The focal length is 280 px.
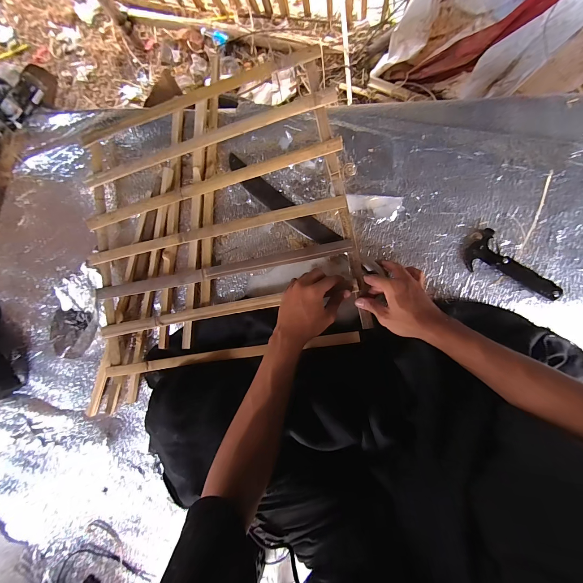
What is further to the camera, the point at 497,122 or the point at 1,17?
the point at 1,17

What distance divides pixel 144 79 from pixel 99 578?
6.445 ft

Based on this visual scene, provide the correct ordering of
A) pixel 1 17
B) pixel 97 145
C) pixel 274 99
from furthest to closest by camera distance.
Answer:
1. pixel 1 17
2. pixel 274 99
3. pixel 97 145

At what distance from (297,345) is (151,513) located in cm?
55.4

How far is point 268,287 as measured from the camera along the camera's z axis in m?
0.554

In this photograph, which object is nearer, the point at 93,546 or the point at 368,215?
the point at 368,215

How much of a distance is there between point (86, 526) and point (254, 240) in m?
0.764

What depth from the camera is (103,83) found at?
4.934 ft

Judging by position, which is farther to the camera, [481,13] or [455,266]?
[481,13]

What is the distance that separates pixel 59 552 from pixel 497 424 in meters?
0.964

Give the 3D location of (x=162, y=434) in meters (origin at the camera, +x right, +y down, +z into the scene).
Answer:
(-0.212, 0.238, 0.461)

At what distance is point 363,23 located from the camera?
115.4cm

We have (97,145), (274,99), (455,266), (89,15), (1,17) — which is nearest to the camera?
(455,266)

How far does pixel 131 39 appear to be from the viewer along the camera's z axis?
4.797ft

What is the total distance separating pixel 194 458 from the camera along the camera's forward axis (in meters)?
0.442

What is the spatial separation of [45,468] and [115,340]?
36.6 centimetres

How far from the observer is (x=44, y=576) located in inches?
25.58

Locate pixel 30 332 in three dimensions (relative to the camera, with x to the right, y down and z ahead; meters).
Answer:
(-0.630, 0.100, 0.687)

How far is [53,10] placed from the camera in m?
1.620

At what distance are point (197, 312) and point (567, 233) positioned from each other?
0.679m

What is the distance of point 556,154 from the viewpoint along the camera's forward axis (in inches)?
18.38

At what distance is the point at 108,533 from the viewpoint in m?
0.639

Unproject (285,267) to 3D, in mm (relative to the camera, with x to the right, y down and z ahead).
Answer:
(-10, -45, 532)
